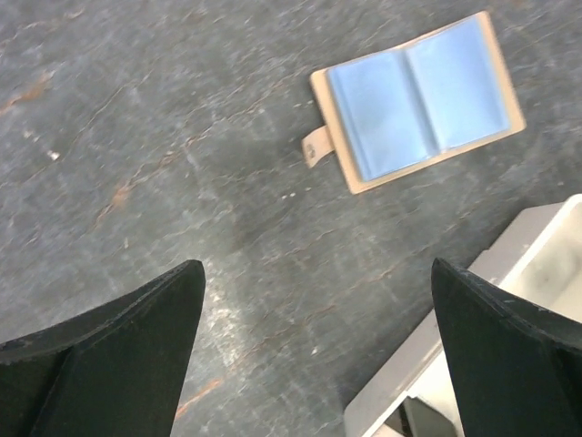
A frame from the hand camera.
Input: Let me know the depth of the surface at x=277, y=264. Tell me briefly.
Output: The estimated depth of the surface at x=277, y=264 from the camera is 32.6 cm.
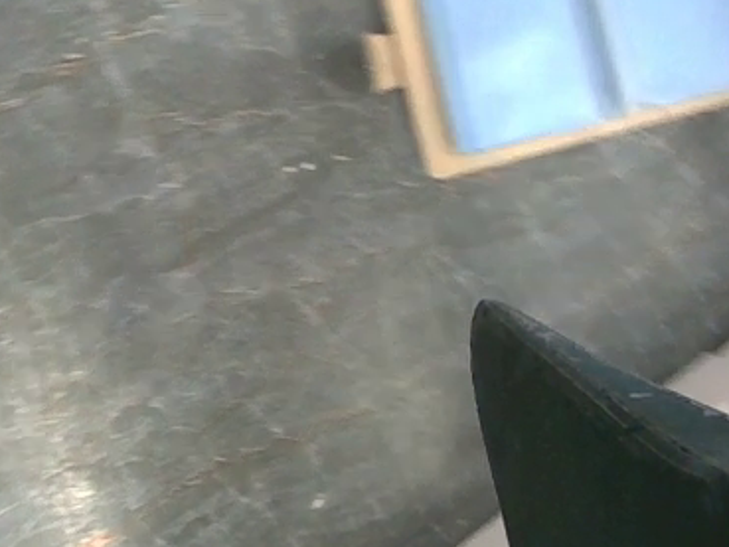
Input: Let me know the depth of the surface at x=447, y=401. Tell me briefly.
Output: The estimated depth of the surface at x=447, y=401 from the camera is 35.3 cm.
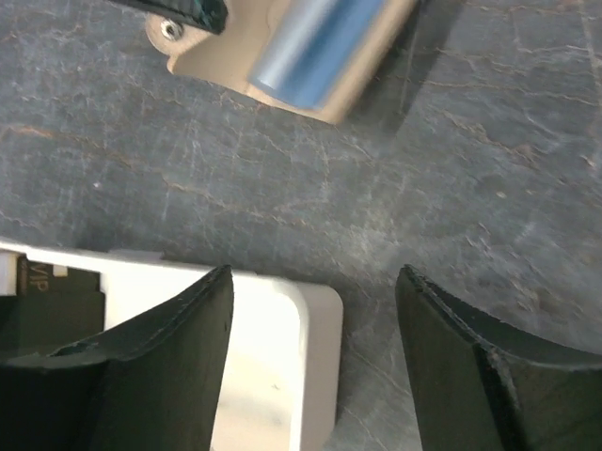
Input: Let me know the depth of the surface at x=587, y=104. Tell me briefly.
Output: The estimated depth of the surface at x=587, y=104 from the camera is 17.2 cm.
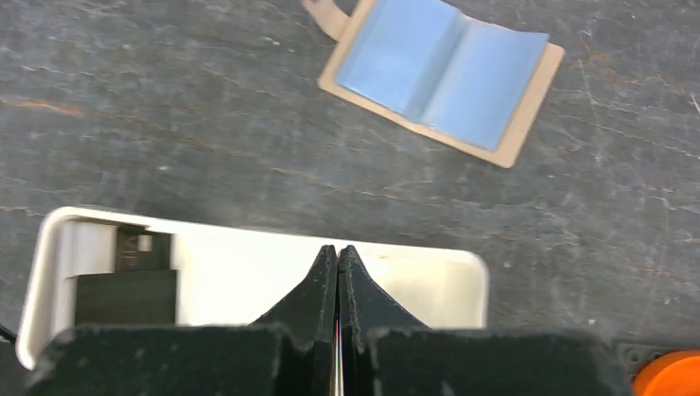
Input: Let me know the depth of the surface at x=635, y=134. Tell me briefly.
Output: The estimated depth of the surface at x=635, y=134 from the camera is 31.5 cm.
